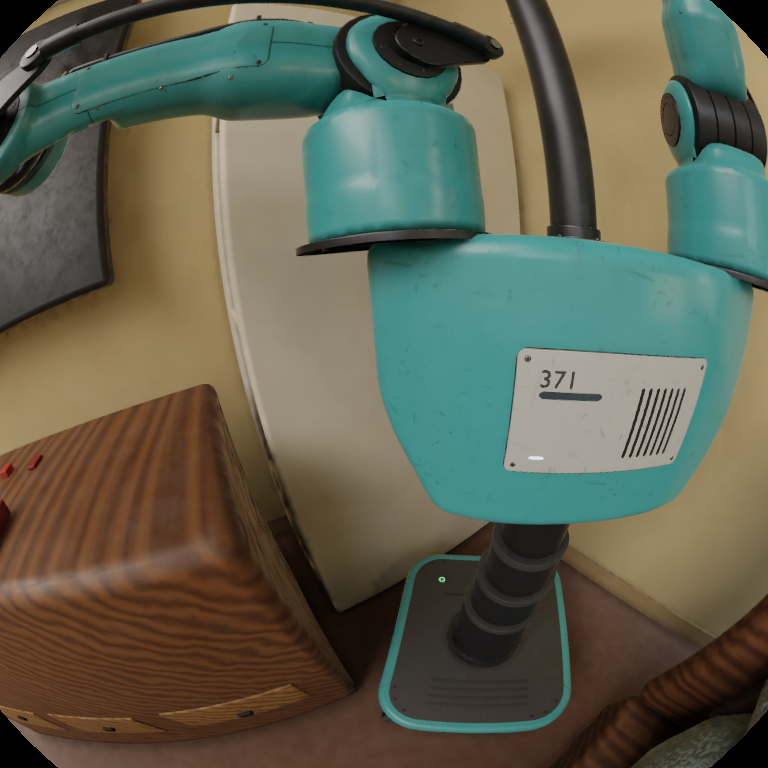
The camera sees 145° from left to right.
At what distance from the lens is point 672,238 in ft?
0.590

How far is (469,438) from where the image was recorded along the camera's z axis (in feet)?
0.747

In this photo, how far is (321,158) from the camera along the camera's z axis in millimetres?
165

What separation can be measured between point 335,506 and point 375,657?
0.585m

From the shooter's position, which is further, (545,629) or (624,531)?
(624,531)

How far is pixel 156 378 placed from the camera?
78.8 cm

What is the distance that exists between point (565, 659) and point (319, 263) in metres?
1.061

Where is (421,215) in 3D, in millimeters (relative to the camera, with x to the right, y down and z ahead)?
(23, -104, 167)

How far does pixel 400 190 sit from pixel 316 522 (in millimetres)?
704

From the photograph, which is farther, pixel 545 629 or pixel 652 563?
pixel 652 563

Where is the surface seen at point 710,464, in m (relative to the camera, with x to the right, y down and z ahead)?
(0.840, 0.207, 0.432)

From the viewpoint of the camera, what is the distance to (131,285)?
66.1cm

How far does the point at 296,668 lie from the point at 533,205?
126.7cm

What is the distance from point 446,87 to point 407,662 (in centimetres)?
98.3

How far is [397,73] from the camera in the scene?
135 millimetres

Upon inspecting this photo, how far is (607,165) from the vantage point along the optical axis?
480 mm

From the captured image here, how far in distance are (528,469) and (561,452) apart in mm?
30

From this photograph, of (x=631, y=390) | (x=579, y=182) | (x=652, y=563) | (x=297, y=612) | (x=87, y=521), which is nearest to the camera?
(x=631, y=390)

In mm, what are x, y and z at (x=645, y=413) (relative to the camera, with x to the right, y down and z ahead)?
(200, 23, 171)

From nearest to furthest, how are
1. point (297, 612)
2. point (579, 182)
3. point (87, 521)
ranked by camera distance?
point (579, 182) → point (87, 521) → point (297, 612)

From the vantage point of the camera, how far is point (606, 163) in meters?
0.480

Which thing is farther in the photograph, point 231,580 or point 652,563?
point 652,563

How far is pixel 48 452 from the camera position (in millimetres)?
354
